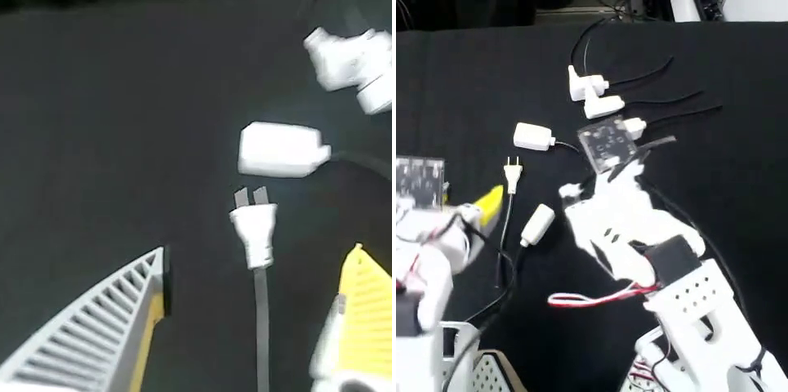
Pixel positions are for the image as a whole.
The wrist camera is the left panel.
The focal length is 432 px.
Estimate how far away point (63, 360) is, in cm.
8.3
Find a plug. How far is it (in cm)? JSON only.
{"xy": [256, 229], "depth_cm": 26.3}
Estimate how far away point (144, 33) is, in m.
0.357
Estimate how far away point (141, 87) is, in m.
0.331
